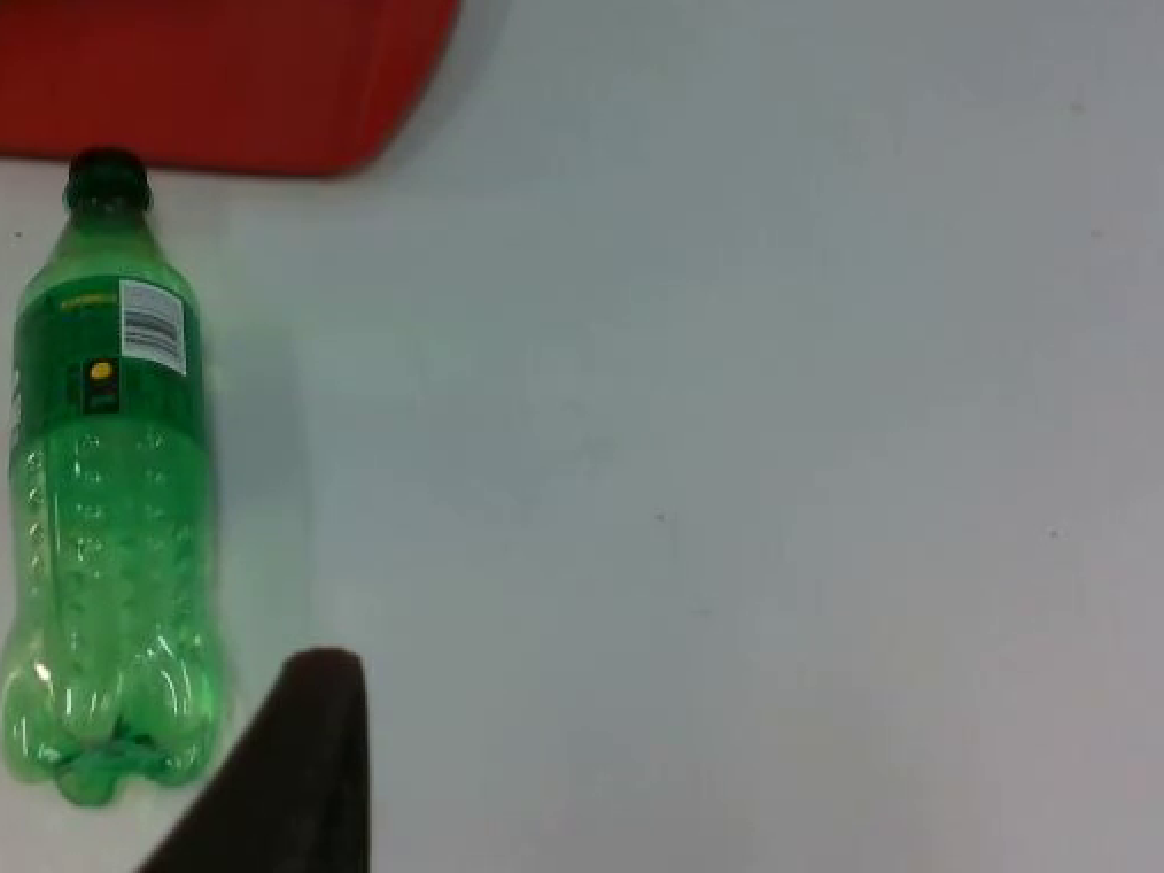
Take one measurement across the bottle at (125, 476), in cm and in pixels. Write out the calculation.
Actual span ≈ 5.9 cm
Edges: (10, 476), (210, 476)
Span in the image = 210 - 10 = 200 px
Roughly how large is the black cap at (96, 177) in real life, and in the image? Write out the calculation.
Actual span ≈ 2.7 cm
Edges: (70, 177), (146, 179)
Span in the image = sqrt((146 - 70)^2 + (179 - 177)^2) = 76 px
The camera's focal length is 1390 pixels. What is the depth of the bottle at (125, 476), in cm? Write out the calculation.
Distance = focal length * actual span / span in the image = 1390 * 5.9 / 200 = 41.0 cm
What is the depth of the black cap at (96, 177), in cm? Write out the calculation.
Distance = focal length * actual span / span in the image = 1390 * 2.7 / 76 = 49.4 cm
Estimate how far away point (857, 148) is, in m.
0.580
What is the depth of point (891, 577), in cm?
44.9
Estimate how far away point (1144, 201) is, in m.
0.556
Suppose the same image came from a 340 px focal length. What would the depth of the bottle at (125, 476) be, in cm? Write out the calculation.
Distance = focal length * actual span / span in the image = 340 * 5.9 / 200 = 10.0 cm
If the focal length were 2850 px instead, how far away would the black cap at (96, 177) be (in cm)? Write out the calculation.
Distance = focal length * actual span / span in the image = 2850 * 2.7 / 76 = 101.3 cm
